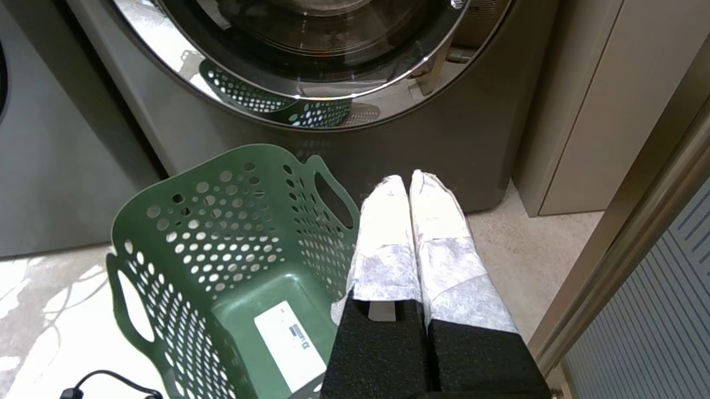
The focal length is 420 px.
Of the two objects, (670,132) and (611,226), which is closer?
(670,132)

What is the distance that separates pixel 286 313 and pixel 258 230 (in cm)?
16.1

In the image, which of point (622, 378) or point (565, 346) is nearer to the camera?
point (622, 378)

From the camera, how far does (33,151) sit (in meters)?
0.716

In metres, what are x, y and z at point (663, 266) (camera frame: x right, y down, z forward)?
(0.267, 0.058, 0.358)

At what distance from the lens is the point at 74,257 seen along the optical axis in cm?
91.1

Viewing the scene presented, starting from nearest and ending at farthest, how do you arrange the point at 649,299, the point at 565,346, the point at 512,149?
the point at 649,299
the point at 565,346
the point at 512,149

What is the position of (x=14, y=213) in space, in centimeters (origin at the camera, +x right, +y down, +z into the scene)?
(-63.8, 2.6, 81.4)

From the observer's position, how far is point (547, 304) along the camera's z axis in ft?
2.471

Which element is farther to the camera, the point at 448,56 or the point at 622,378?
the point at 448,56

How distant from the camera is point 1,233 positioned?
85.0 cm

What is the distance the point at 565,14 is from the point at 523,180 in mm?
348

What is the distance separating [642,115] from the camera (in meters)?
0.671

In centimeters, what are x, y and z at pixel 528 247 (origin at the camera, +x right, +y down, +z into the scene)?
(34.0, 9.5, 83.1)

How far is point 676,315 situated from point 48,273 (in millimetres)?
1053

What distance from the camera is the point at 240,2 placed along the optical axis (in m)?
0.531

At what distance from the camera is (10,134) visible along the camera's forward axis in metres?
0.685

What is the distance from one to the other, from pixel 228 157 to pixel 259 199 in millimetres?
100

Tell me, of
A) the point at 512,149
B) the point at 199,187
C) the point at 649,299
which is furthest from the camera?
the point at 512,149

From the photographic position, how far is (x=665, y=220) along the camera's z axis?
0.345 metres

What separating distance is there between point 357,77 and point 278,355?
0.478 m

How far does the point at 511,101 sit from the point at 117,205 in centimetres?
74.5

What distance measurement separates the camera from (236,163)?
660mm
